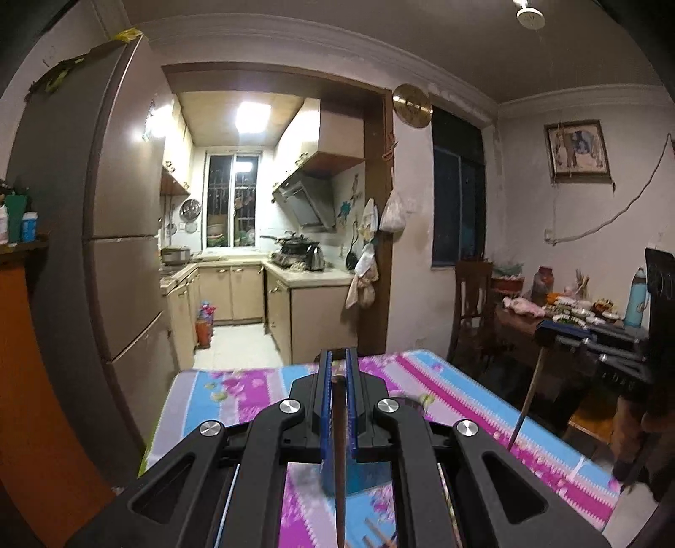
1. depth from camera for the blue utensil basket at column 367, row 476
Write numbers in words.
twenty-nine centimetres
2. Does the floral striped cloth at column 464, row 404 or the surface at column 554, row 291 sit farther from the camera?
the surface at column 554, row 291
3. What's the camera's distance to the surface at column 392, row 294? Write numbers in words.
one hundred sixty-four centimetres
